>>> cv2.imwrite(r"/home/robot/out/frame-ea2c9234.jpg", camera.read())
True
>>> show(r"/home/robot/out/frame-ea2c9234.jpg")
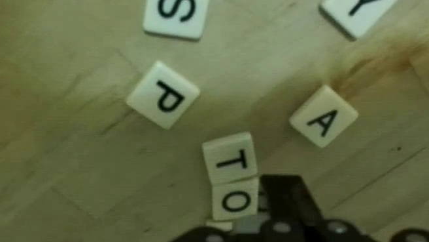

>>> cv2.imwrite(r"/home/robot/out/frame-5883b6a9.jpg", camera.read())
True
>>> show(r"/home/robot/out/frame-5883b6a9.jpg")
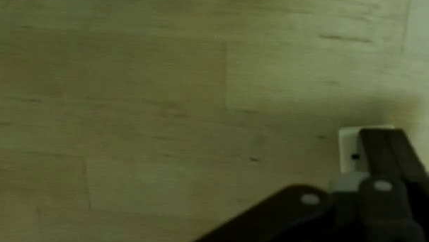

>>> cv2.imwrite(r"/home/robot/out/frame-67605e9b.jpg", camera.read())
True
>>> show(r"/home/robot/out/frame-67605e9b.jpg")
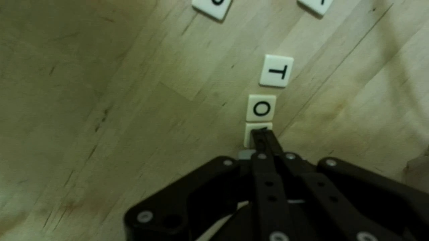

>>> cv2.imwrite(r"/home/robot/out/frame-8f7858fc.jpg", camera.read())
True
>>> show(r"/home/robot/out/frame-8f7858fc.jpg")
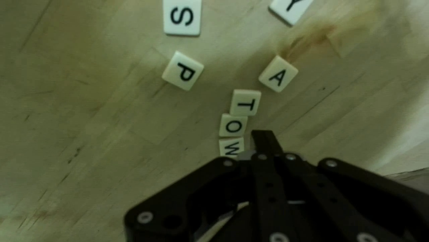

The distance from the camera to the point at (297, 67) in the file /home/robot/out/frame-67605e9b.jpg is 158 millimeters.
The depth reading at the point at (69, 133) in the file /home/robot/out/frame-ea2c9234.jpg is 167 millimeters.
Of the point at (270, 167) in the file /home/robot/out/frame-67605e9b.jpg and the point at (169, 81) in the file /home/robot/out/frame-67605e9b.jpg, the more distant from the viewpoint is the point at (169, 81) in the file /home/robot/out/frame-67605e9b.jpg.
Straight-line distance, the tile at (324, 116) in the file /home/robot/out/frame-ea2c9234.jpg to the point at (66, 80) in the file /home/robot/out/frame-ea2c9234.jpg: 92 millimeters.
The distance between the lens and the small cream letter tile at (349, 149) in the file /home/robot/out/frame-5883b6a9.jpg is 173 millimeters.
